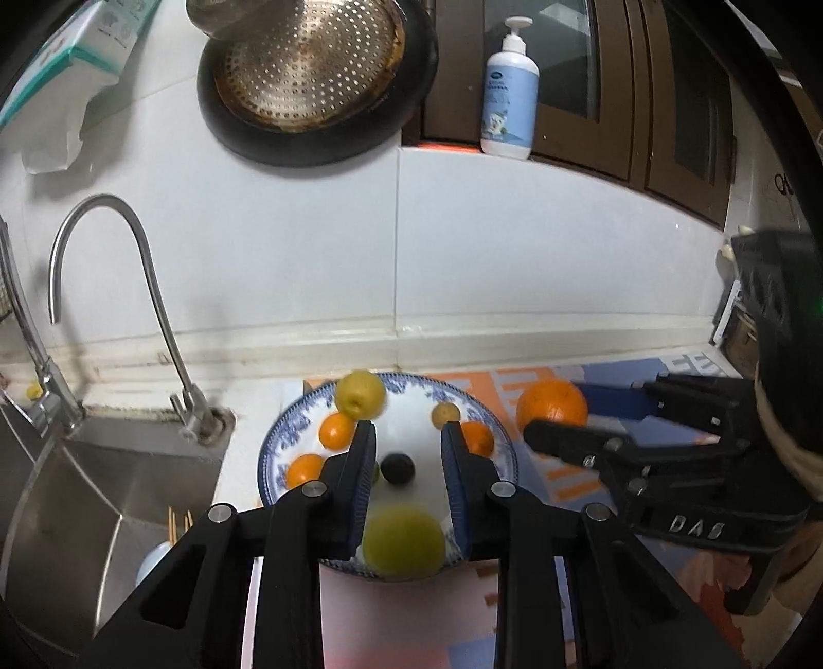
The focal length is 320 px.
Prompt: Could a parallel gripper set to 2 in close around the dark plum at (400,469)?
A: No
B: Yes
Response: B

Prompt: What's the 3D distance the dark plum at (400,469) to the curved faucet at (155,288)?
A: 3 in
B: 6 in
C: 10 in
D: 2 in
Response: C

Prompt: what is distance of the pump bottle at (510,88) to the camera
A: 18 in
B: 35 in
C: 9 in
D: 67 in
Response: C

Prompt: In three-dimensional space, how far apart are the yellow-green fruit at (360,394) and the blue-and-white plate at (288,427)?
A: 6 in
B: 3 in
Response: B

Prompt: Is the blue-and-white plate at (288,427) farther from the camera than the dark plum at (400,469), or is it the other way around?
A: the dark plum
B: the blue-and-white plate
Response: B

Prompt: Estimate how far from the lens the curved faucet at (155,288) is.
A: 8 in
B: 4 in
C: 34 in
D: 16 in
Response: A

